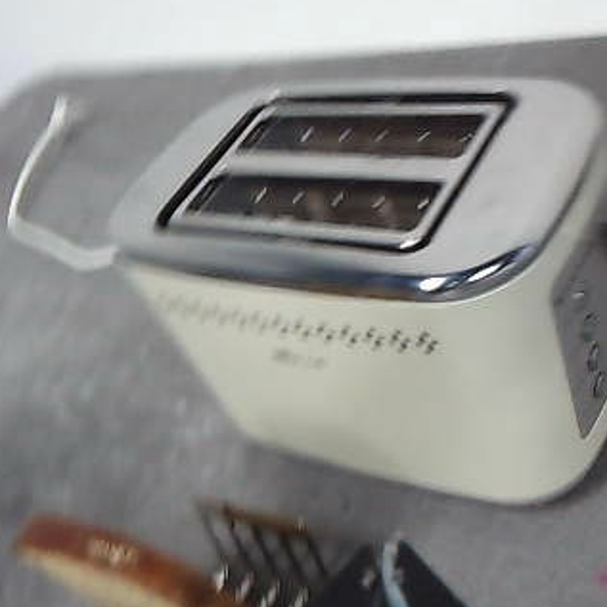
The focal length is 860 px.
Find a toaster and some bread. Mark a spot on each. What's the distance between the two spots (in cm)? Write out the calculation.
Toaster: pixel (376, 259), depth ~ 36.7 cm
Bread: pixel (121, 573), depth ~ 34.7 cm
Offset across the image ~ 16.5 cm
Depth offset = 36.7 - 34.7 = 2.0 cm
Total distance = sqrt(offset across the image**2 + depth offset**2) = sqrt(16.5**2 + 2.0**2) = 16.6 cm
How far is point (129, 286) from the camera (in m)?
0.745
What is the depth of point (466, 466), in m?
0.452
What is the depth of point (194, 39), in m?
0.986
